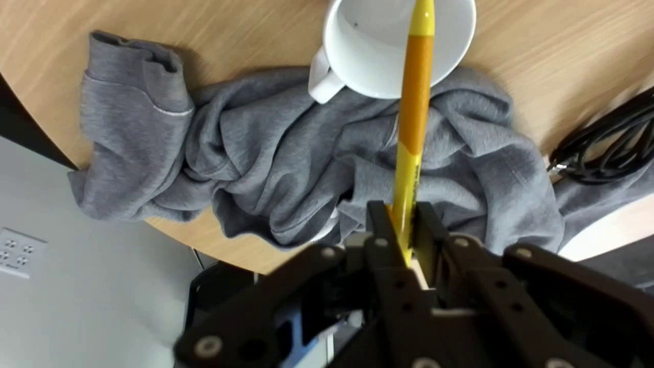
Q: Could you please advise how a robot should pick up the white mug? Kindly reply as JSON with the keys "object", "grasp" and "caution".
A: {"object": "white mug", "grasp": "Free the gripper first, then grasp the mug by its handle or rim.", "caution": "Grip gently, as it may be breakable, and avoid snagging the fabric beside it."}
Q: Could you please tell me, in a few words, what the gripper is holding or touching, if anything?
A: A pen-like writing tool
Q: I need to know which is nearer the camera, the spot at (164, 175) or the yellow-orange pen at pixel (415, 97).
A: yellow-orange pen at pixel (415, 97)
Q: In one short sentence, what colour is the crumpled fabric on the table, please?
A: The crumpled fabric is grey.
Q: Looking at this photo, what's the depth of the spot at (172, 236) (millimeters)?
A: 561
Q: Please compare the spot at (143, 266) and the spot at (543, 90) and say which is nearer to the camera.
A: spot at (543, 90)
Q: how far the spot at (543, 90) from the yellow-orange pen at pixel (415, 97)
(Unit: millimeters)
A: 307
